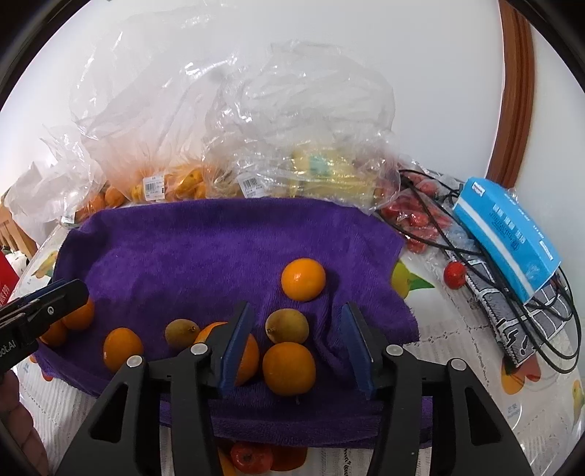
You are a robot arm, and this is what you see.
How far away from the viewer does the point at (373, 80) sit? about 104 mm
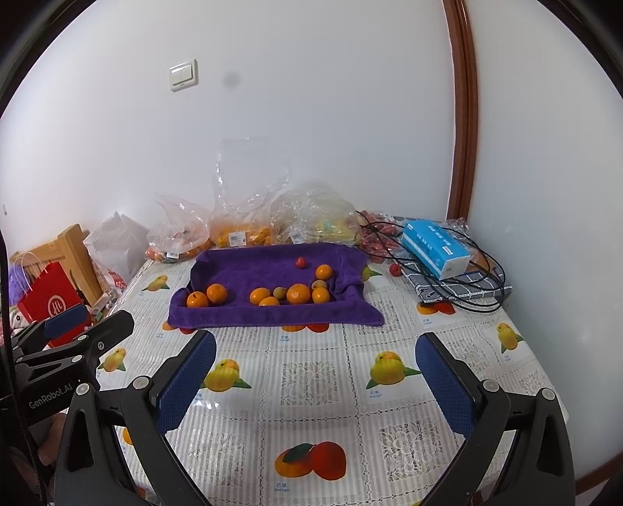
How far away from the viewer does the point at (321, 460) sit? about 210 mm
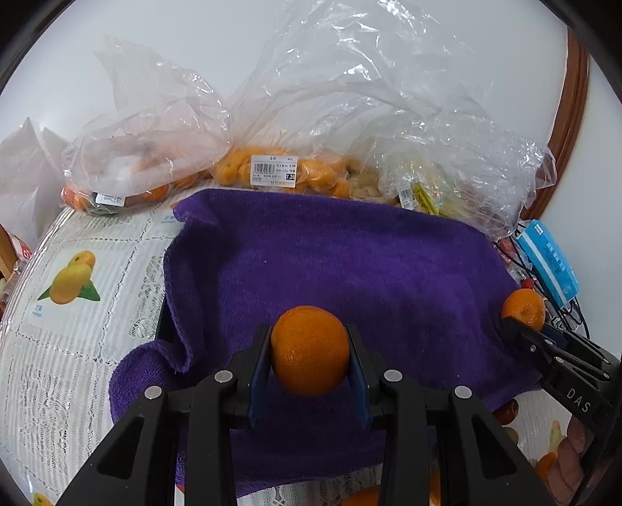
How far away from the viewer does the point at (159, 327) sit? about 106 mm
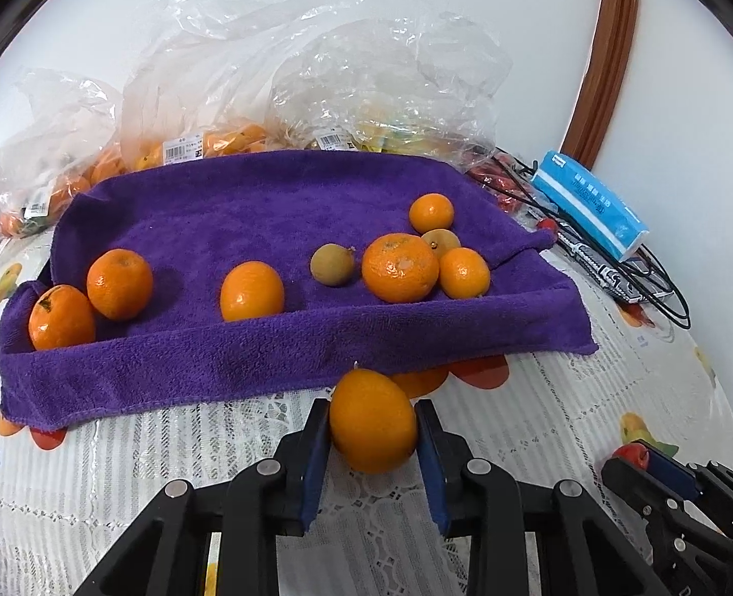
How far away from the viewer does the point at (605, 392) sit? about 156 mm
